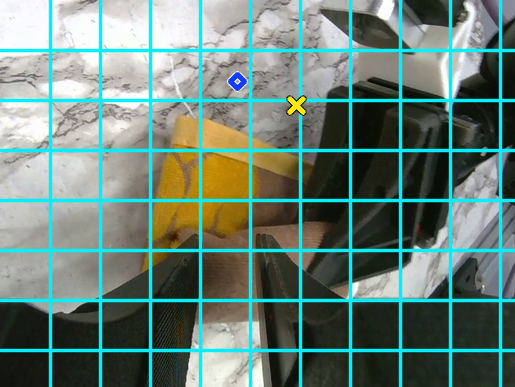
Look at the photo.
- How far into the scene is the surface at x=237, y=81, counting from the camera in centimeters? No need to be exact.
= 24
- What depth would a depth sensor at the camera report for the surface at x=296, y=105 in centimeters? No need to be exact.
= 28
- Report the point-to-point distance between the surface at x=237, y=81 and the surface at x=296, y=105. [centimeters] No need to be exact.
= 6
